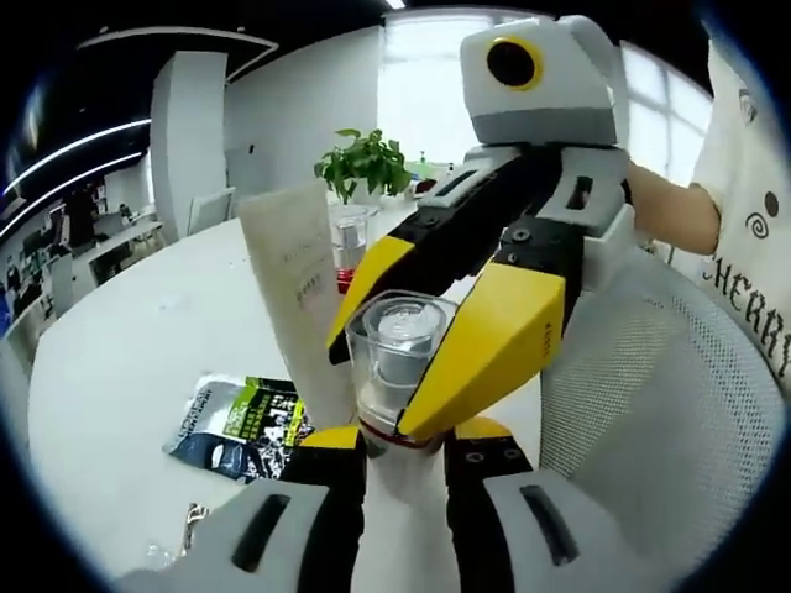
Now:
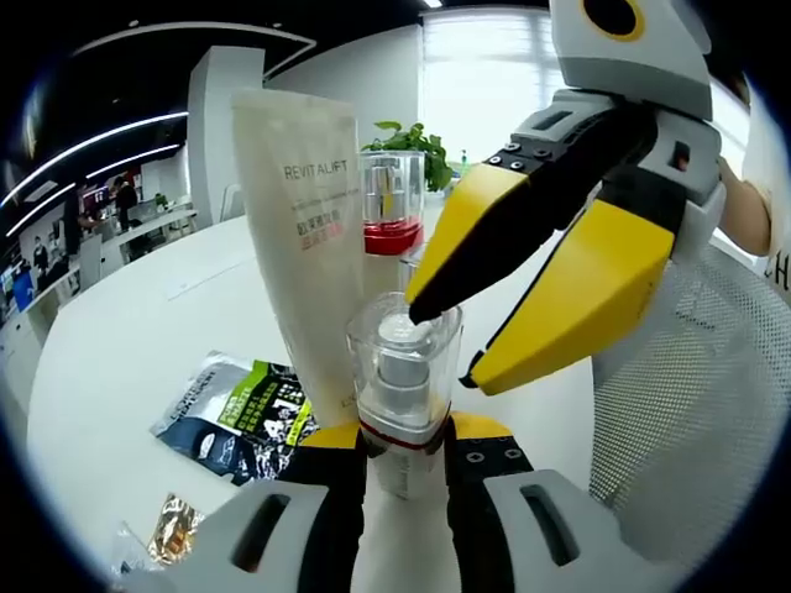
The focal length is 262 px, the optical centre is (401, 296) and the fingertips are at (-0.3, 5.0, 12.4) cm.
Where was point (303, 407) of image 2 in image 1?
[295, 411]
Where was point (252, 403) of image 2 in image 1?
[251, 414]
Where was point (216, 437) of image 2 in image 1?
[225, 448]
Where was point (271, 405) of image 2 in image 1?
[267, 415]
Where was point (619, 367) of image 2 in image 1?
[563, 367]
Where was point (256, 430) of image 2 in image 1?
[258, 437]
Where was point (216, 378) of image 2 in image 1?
[214, 395]
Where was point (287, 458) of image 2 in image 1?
[287, 459]
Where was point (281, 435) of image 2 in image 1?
[280, 439]
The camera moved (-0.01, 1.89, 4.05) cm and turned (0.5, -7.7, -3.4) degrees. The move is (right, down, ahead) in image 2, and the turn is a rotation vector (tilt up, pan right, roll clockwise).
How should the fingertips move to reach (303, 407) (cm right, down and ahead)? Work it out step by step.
Same point in image 1: (295, 411)
Lens distortion: too large to triangulate
Depth by eye ≈ 17.2 cm
Right of the camera ≈ -7.3 cm
Down from the camera ≈ 8.2 cm
From the fingertips = (right, down, depth) − fingertips = (-7.3, 8.2, 17.2) − (-0.3, 5.0, 12.4) = (-7.0, 3.2, 4.8) cm
Between the fingers? no
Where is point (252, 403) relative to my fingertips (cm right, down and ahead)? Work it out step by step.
Same point in image 1: (251, 414)
Lens distortion: too large to triangulate
Depth by eye ≈ 16.8 cm
Right of the camera ≈ -11.6 cm
Down from the camera ≈ 8.4 cm
From the fingertips = (right, down, depth) − fingertips = (-11.6, 8.4, 16.8) − (-0.3, 5.0, 12.4) = (-11.3, 3.4, 4.4) cm
Between the fingers? no
